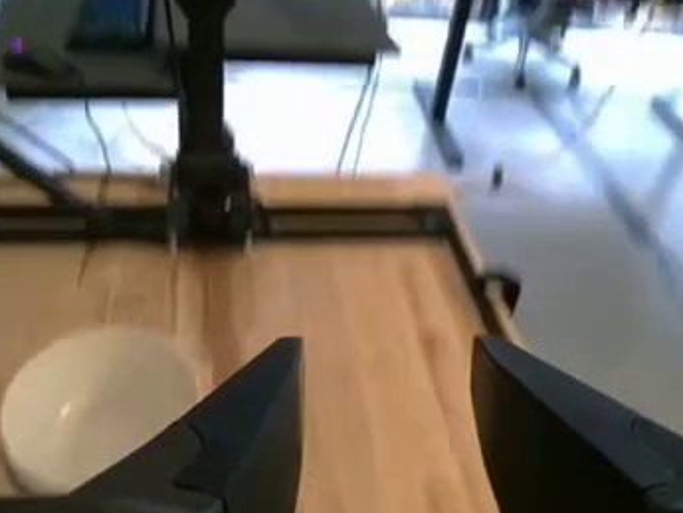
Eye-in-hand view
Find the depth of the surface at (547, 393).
The depth is 8.3 cm.
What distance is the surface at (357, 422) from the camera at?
Looks like 74.7 cm.
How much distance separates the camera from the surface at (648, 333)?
It's roughly 222.3 cm from the lens.
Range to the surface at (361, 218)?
It's roughly 103.0 cm from the lens.
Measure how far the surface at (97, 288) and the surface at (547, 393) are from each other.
Approximately 85.0 cm.
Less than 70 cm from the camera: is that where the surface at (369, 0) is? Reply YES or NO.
NO
